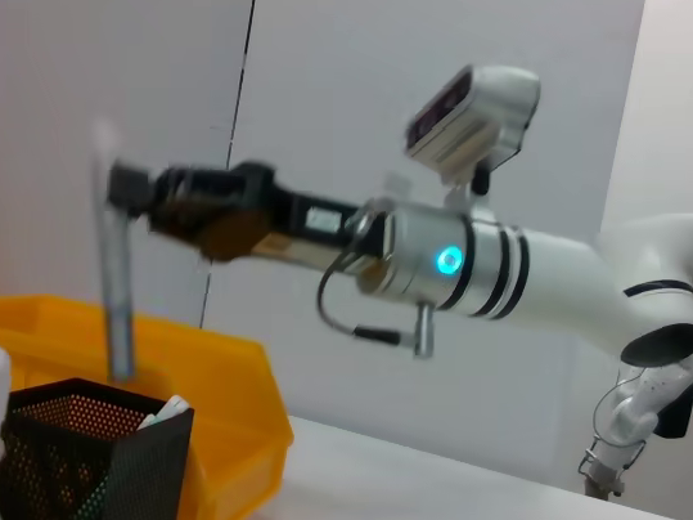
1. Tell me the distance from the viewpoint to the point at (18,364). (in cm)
About 43.2 centimeters from the camera.
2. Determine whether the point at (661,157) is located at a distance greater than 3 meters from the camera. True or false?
false
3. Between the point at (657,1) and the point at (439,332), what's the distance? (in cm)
approx 198.6 centimeters
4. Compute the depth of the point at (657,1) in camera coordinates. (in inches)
I'd say 94.5 inches.
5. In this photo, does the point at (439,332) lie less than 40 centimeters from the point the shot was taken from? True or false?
false
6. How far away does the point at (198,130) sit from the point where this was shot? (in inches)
Somewhere near 32.0 inches.
